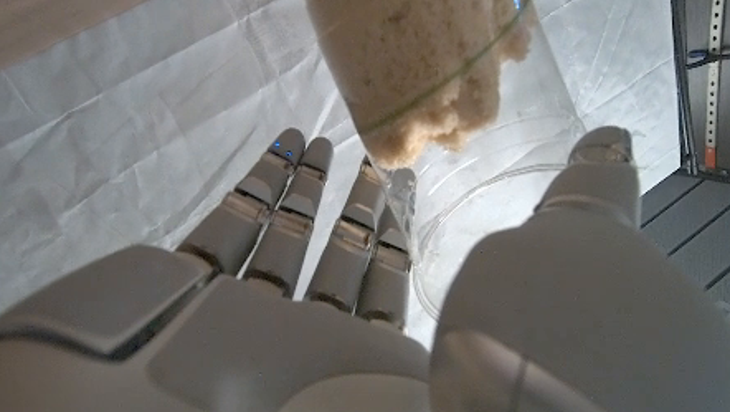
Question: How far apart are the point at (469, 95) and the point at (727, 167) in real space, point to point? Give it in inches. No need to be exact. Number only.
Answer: 100

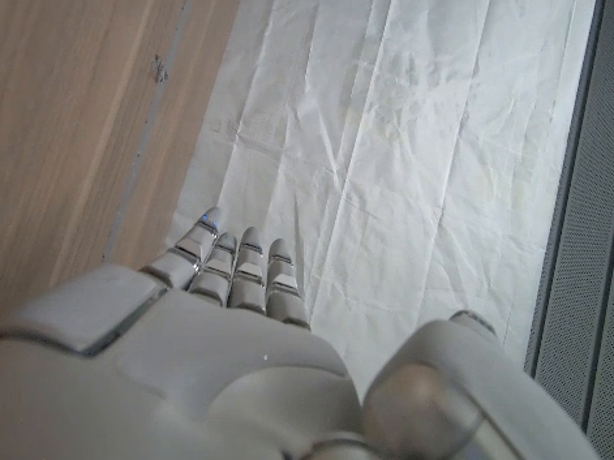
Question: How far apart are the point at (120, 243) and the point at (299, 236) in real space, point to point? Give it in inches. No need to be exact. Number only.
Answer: 14

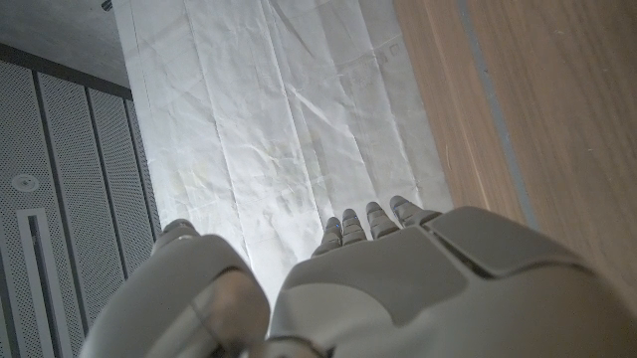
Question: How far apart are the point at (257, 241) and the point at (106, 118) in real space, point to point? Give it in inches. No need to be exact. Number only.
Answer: 53

